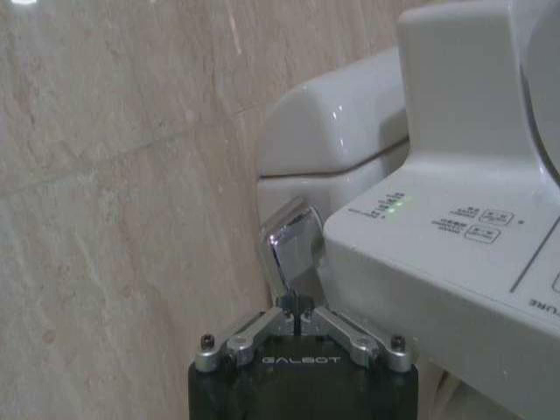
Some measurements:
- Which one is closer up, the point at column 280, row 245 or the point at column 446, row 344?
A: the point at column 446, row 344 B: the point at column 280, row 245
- A: the point at column 446, row 344
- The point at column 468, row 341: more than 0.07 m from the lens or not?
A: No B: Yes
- B: Yes
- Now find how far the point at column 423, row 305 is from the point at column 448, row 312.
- 0.011 m
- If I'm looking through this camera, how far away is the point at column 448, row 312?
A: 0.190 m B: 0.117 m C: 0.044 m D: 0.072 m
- B: 0.117 m
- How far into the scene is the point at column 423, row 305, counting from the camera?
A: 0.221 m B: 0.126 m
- B: 0.126 m
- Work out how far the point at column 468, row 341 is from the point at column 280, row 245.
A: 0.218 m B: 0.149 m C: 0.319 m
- B: 0.149 m
